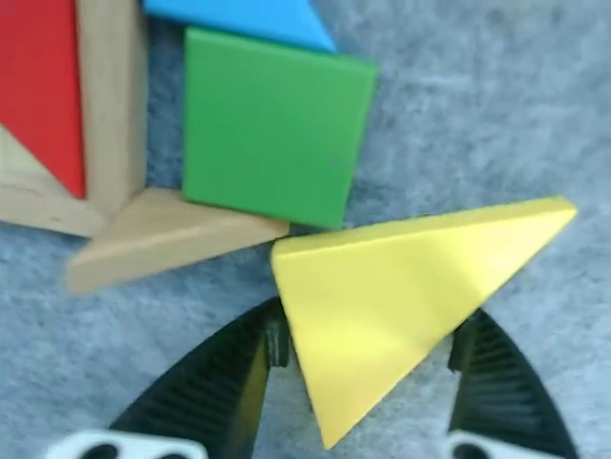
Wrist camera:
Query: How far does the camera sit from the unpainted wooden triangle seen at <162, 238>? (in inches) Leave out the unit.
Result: 3.3
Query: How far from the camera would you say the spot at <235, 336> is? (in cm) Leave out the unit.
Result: 10.1
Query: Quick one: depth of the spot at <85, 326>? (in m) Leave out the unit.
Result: 0.122
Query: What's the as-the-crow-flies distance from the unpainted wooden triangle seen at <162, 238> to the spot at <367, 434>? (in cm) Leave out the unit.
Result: 9.8
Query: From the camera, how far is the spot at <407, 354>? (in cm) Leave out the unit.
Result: 11.0
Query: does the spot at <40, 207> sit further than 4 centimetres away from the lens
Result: yes
